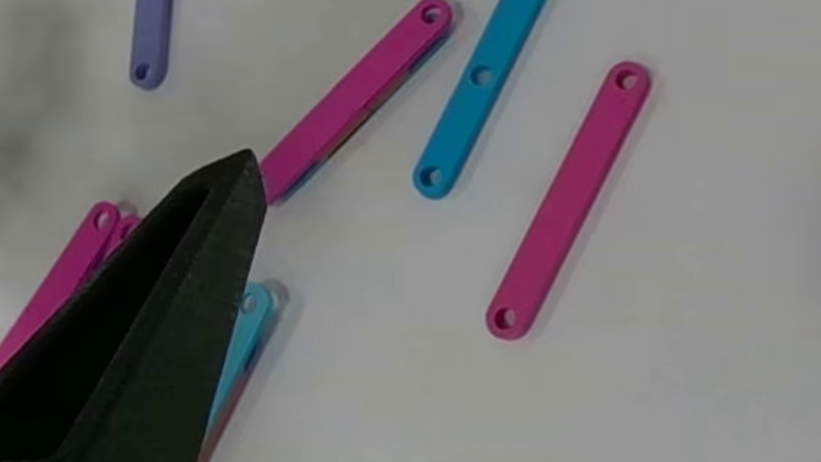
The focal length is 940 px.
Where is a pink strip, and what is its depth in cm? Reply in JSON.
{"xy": [623, 94], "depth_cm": 39.9}
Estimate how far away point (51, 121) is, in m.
0.507
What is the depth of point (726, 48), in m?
0.398
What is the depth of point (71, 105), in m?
0.506
